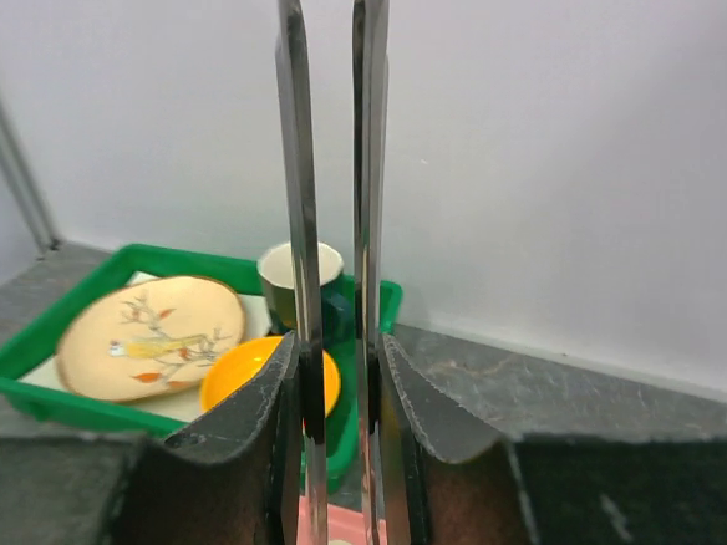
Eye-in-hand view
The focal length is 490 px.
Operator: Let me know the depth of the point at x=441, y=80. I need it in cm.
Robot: 45.4 cm
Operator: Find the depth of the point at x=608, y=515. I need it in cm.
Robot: 3.1 cm
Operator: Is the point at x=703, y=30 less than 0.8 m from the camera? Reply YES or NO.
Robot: YES
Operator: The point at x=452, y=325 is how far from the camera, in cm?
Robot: 59.5 cm
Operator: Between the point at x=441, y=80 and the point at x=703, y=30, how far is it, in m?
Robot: 0.200 m
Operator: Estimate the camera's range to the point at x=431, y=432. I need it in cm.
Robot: 7.7 cm
